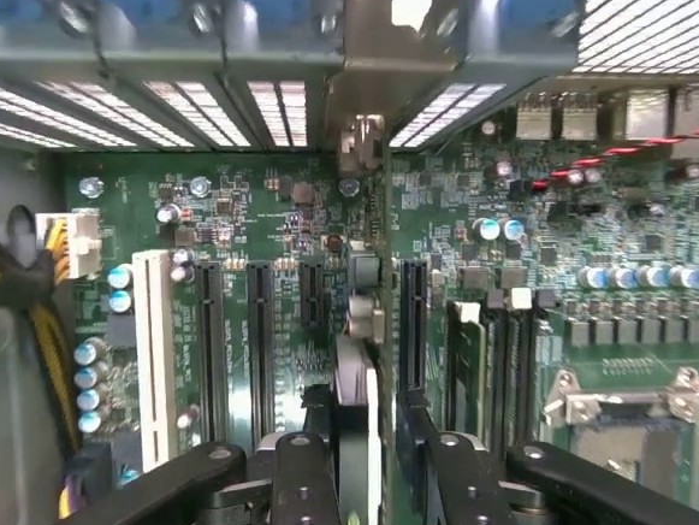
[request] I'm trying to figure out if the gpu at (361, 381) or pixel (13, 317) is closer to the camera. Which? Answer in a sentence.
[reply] The gpu at (361, 381) is in front.
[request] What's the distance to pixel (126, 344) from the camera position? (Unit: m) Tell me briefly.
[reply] 0.183 m from the camera.
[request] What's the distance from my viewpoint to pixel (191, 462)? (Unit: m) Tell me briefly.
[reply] Looks like 0.095 m.
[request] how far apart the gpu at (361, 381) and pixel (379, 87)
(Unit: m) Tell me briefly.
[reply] About 0.075 m, straight-line.
